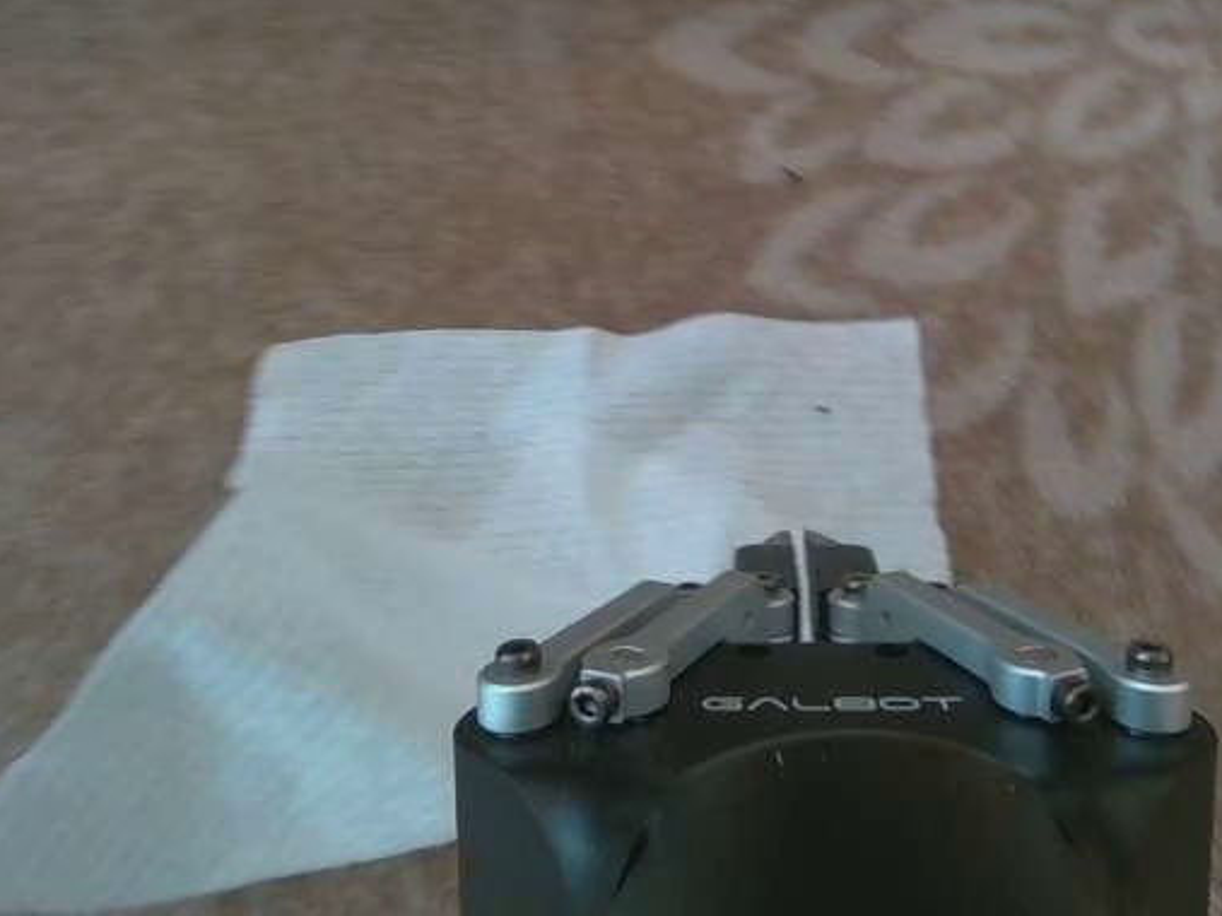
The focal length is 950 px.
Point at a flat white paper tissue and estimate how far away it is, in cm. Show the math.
Position in the image: (550, 531)
Opposite edges: (108, 646), (932, 481)
Size in the image = √((932 - 108)² + (646 - 481)²) = 840 px
Physical size ≈ 20.7 cm
Depth = focal length × physical size / size in the image = 950 × 20.7 / 840 = 23.4 cm
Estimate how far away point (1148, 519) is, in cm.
26.5
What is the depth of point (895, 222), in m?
0.306
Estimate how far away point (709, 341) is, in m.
0.270
